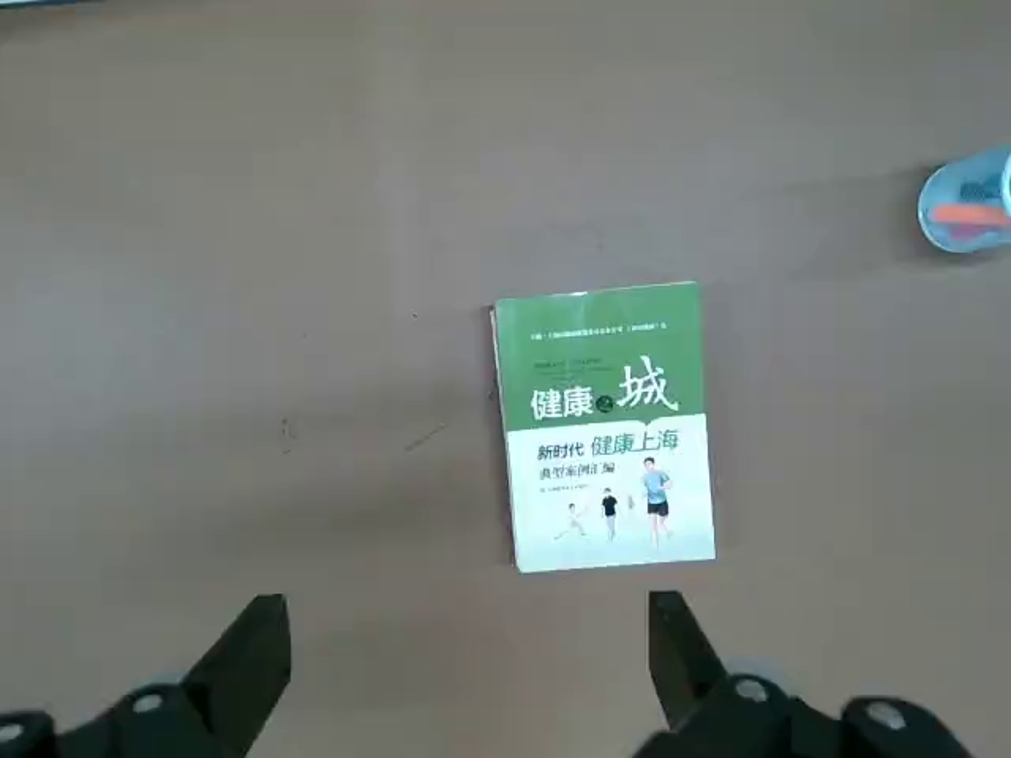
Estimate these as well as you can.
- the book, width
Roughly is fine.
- 0.17 m.
